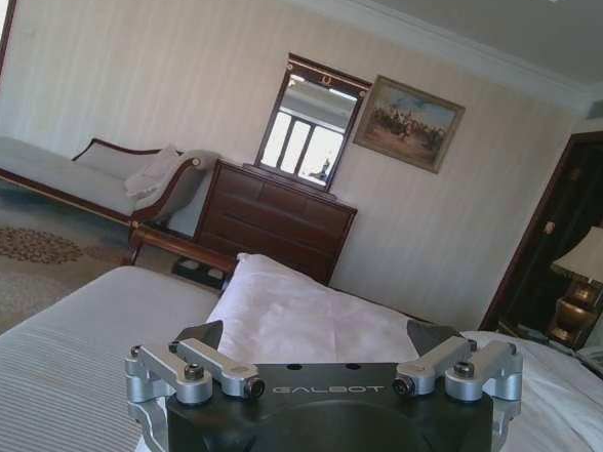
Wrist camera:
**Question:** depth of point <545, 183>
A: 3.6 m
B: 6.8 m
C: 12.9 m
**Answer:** A

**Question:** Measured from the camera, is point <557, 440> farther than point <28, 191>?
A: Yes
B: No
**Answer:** B

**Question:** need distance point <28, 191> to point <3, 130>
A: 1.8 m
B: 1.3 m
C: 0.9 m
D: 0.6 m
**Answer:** D

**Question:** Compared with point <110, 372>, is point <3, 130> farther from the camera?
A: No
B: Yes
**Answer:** B

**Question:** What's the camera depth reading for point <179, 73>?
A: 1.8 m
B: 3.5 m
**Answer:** B

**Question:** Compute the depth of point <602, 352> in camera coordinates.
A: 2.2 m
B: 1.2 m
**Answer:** A

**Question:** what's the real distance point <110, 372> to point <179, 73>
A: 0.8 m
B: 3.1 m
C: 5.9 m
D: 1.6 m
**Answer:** B

